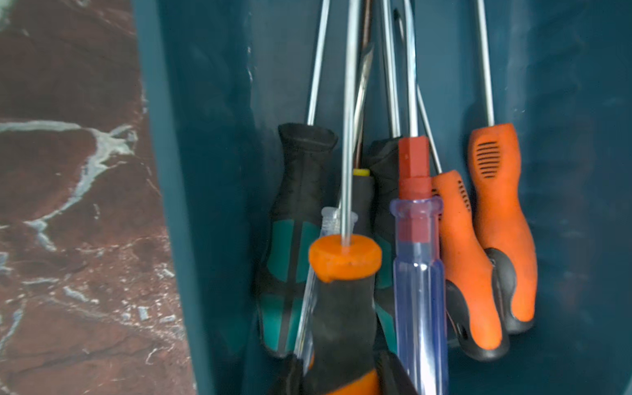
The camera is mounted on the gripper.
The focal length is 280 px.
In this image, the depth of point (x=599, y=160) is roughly 11 cm.
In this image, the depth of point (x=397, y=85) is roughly 13 cm.
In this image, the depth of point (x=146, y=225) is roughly 14 cm.
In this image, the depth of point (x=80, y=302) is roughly 14 cm.
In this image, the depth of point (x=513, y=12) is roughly 13 cm.
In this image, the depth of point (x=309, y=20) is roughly 13 cm.
